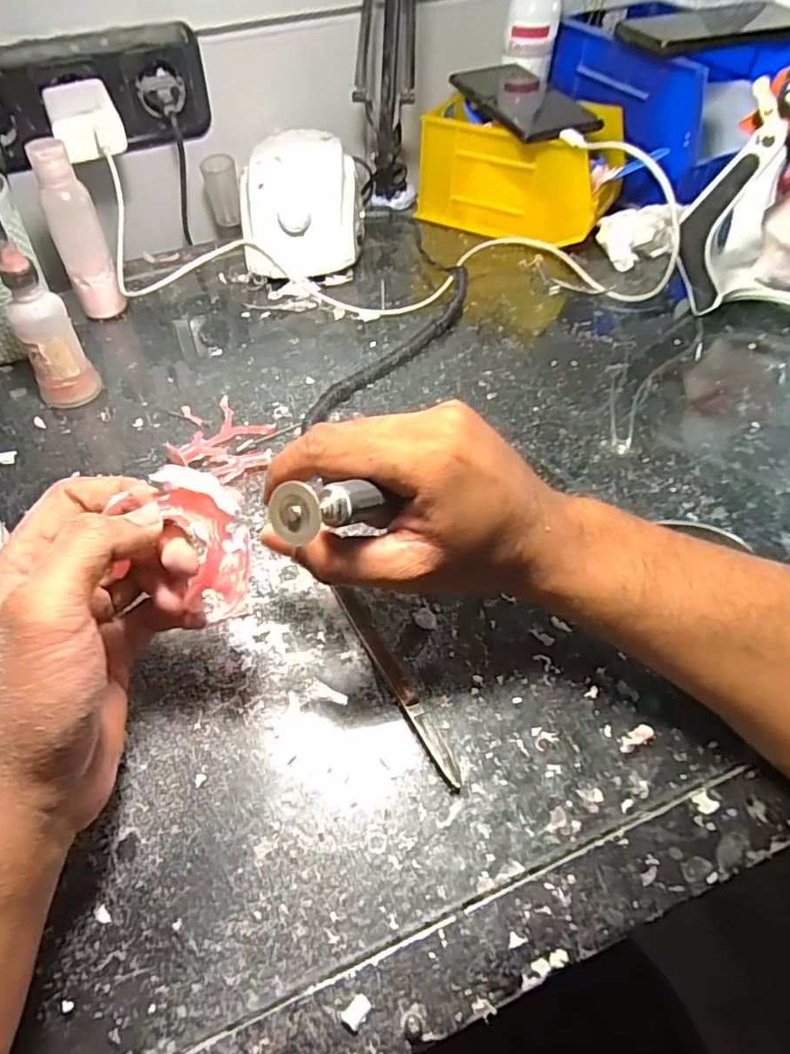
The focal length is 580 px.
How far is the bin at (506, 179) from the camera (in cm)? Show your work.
Endpoints: (418, 183), (622, 184)
True size ≈ 19.2 cm
Size in pixels = √((622 − 418)² + (184 − 183)²) = 204 px
Depth = focal length × true size ÷ size in pixels = 580 × 19.2 ÷ 204 = 54.6 cm
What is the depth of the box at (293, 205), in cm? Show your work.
Endpoints: (302, 128), (302, 277)
True size ≈ 13.4 cm
Size in pixels = 277 − 128 = 149 px
Depth = focal length × true size ÷ size in pixels = 580 × 13.4 ÷ 149 = 52.2 cm
